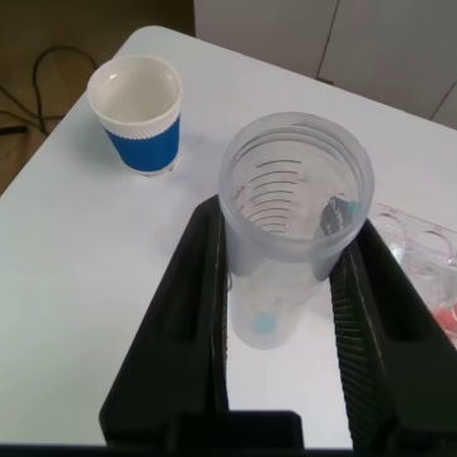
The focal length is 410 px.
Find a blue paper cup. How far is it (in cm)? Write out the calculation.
Location: (133, 86)
Edges: (135, 56), (135, 170)
Apparent size = 170 - 56 = 114 px
Actual size ~ 10.1 cm
Depth = focal length * actual size / apparent size = 410 * 10.1 / 114 = 36.3 cm
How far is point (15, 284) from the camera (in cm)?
35.7
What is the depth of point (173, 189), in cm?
40.2
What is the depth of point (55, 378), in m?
0.327
